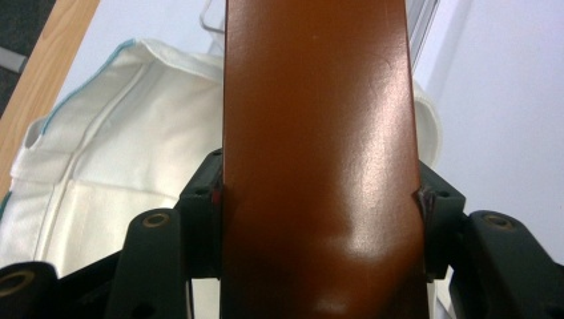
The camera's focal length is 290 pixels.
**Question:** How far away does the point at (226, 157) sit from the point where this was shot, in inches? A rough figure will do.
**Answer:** 3

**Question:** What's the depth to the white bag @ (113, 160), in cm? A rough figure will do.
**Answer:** 24

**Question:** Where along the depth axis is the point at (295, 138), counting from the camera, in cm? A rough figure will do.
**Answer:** 8

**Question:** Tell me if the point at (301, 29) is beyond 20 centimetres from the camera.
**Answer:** no

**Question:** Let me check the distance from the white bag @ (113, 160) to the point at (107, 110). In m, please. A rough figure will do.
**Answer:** 0.05

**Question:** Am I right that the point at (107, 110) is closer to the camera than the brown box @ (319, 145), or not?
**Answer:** no

